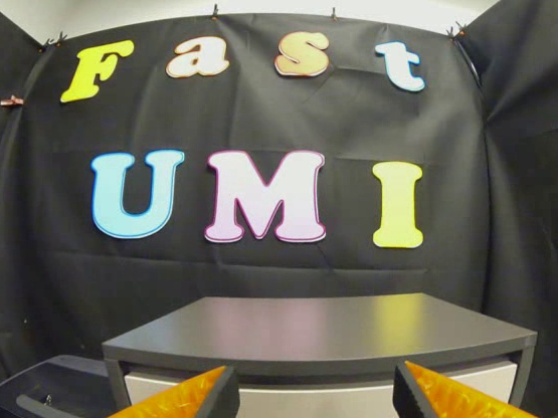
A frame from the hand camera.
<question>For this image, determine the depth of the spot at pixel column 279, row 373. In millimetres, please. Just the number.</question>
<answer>217</answer>
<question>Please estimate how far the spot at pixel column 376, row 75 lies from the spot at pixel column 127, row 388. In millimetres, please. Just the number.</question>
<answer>1222</answer>
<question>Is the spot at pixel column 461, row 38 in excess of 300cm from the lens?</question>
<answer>No.</answer>
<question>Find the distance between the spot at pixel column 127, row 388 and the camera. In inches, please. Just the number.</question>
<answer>8.7</answer>
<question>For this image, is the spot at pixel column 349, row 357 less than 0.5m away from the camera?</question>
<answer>Yes.</answer>
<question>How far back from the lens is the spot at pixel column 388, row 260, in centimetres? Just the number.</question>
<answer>93.7</answer>
